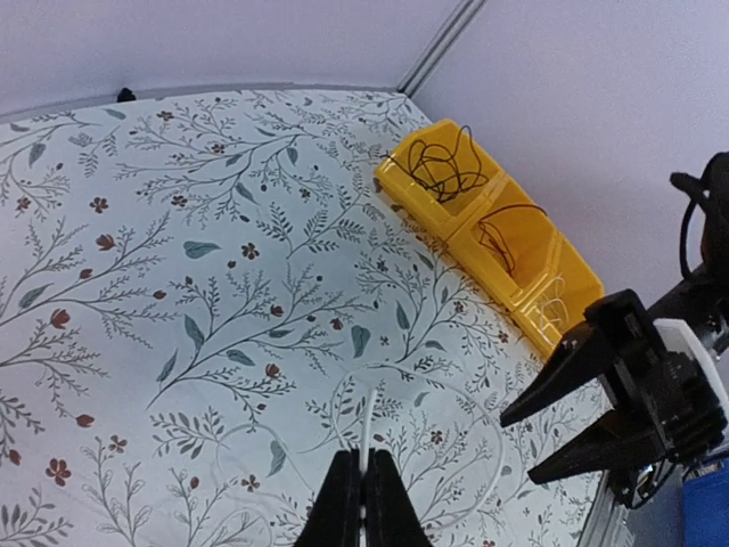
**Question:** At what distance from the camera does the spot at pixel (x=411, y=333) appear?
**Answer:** Its depth is about 38.0 cm.

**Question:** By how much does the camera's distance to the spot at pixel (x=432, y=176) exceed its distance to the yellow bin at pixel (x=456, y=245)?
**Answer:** By about 11.2 cm.

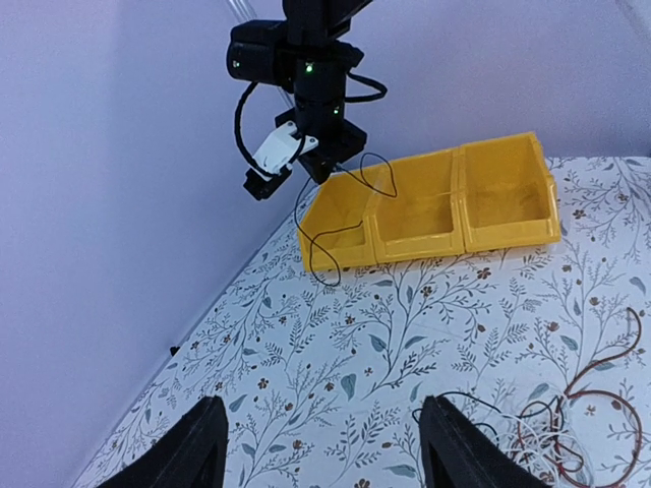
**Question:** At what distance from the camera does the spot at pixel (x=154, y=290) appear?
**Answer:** Its depth is about 57.0 cm.

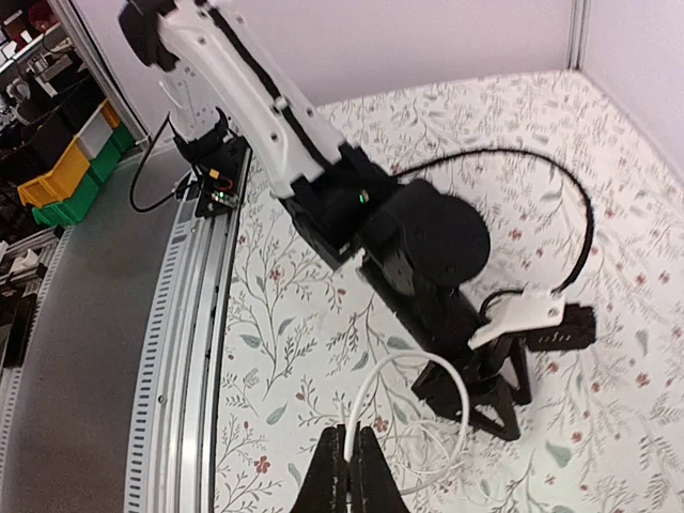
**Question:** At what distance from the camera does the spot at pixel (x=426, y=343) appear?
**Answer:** Its depth is about 27.6 cm.

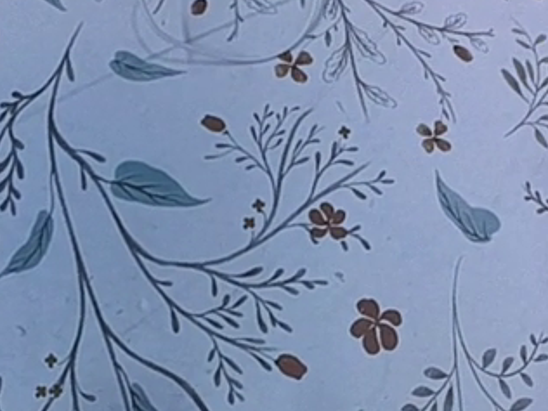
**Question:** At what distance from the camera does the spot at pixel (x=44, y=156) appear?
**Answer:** Its depth is about 19.1 cm.

